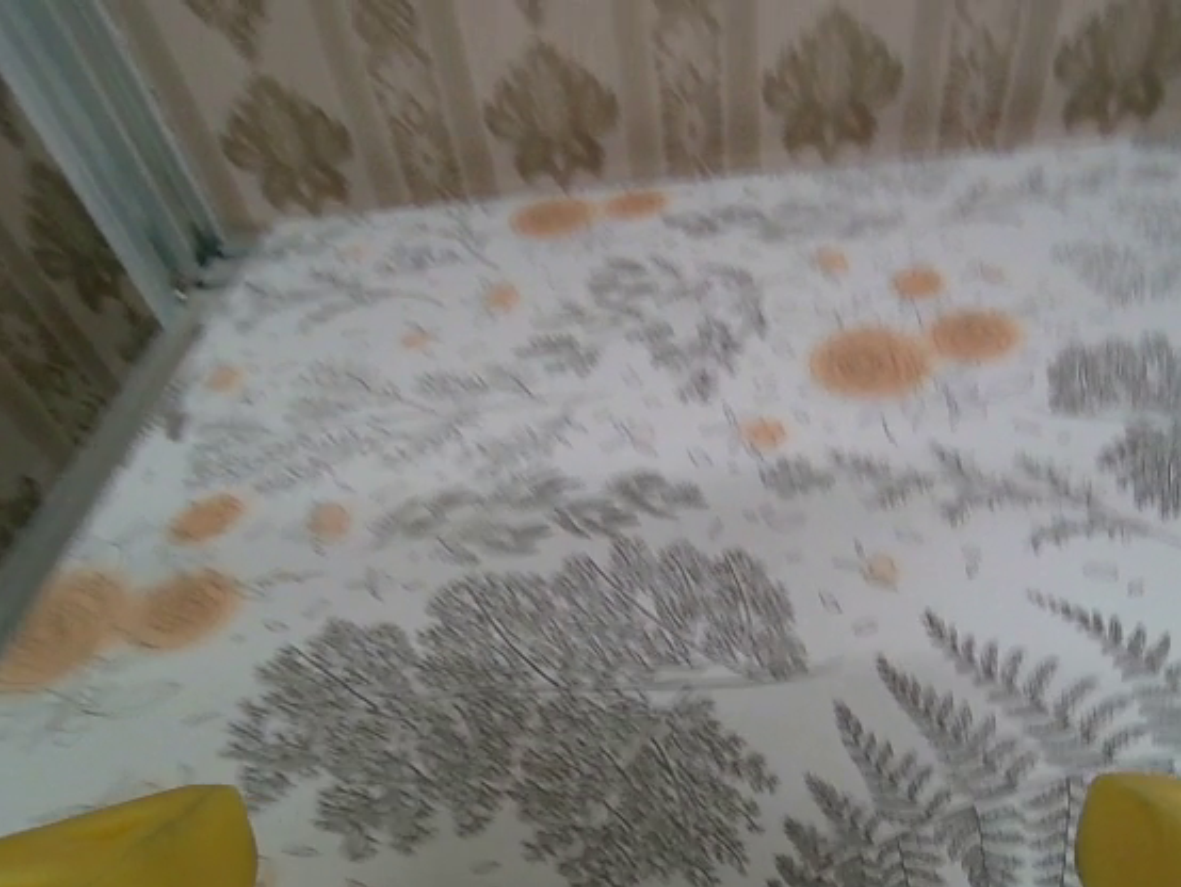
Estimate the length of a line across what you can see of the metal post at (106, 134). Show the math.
Actual size ≈ 5.5 cm
Endpoints: (58, 165), (153, 105)
Size in the image = sqrt((153 - 58)^2 + (165 - 105)^2) = 112 px
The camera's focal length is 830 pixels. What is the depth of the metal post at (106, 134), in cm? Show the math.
Distance from the camera = focal length * actual size / size in the image = 830 * 5.5 / 112 = 40.8 cm
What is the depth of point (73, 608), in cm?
26.1
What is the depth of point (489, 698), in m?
0.222
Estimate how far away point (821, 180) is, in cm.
39.5
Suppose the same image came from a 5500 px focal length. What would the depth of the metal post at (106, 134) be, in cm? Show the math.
Distance from the camera = focal length * actual size / size in the image = 5500 * 5.5 / 112 = 270.1 cm
